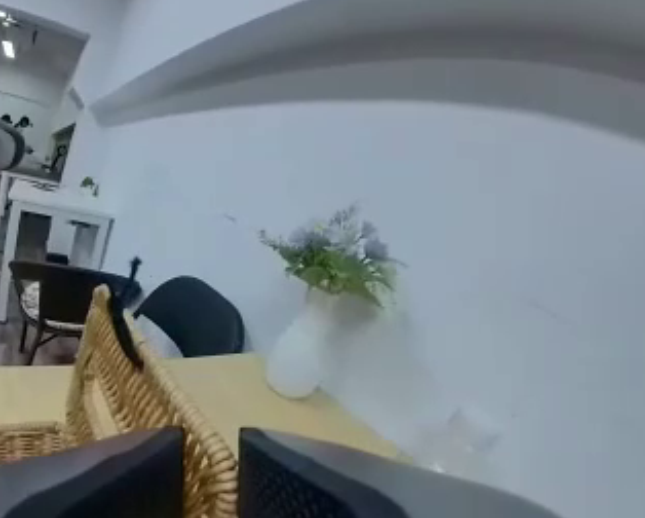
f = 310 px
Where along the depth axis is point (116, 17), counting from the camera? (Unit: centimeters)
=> Looks like 206.3 cm.
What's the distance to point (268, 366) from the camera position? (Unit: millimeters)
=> Looks like 543 mm.
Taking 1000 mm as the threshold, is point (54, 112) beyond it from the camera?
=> Yes.
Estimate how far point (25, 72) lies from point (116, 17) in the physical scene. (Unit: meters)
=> Roughly 2.310 m in a straight line.
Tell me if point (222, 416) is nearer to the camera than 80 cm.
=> Yes.
